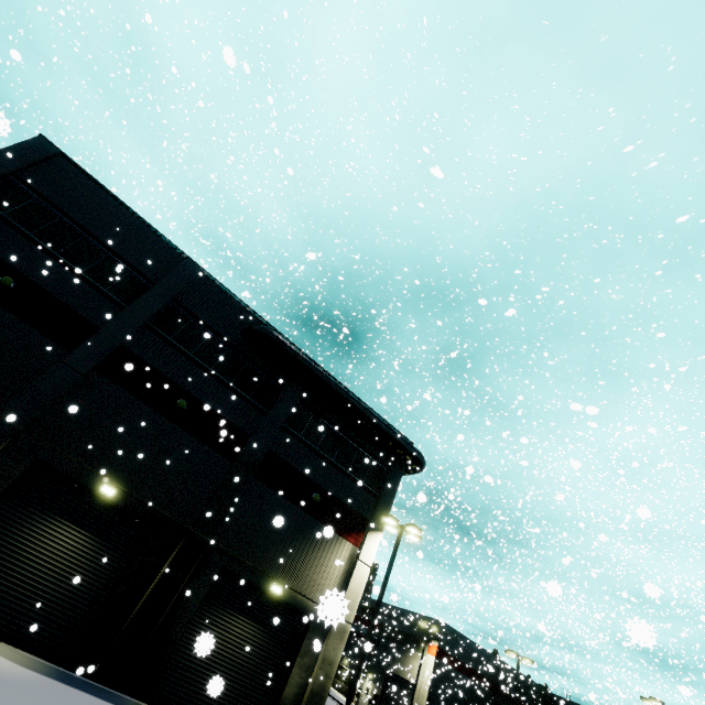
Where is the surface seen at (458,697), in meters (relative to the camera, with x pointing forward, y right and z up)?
(39.53, 11.92, -38.73)

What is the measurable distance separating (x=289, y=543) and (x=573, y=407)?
15.0 m

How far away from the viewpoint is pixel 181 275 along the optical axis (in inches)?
695

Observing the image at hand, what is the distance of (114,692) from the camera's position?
11469 mm

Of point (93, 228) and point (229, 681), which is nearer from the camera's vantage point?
point (229, 681)

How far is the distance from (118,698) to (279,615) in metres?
6.07

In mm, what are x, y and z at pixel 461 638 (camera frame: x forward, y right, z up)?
(42000, 12928, -34059)

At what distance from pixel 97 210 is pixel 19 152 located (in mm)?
3469

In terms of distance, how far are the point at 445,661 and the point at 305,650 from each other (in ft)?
19.6

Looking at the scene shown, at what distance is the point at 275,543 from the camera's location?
16.1 m

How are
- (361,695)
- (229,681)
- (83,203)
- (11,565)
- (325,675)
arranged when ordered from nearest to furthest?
(11,565), (229,681), (325,675), (83,203), (361,695)

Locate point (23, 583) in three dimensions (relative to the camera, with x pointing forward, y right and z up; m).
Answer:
(11.62, -10.84, -7.61)

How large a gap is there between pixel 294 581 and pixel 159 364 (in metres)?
11.6

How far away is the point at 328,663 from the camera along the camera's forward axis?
15.5 meters

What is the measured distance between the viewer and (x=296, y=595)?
626 inches

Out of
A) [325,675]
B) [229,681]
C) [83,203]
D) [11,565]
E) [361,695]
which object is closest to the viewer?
[11,565]

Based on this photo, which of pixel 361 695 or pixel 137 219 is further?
pixel 361 695

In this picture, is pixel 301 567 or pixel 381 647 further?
pixel 381 647

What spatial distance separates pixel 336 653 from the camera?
51.9 feet

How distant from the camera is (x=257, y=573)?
15297 millimetres

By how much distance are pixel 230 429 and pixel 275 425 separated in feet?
7.22

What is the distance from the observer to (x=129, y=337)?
38.0 feet

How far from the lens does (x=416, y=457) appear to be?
20953mm
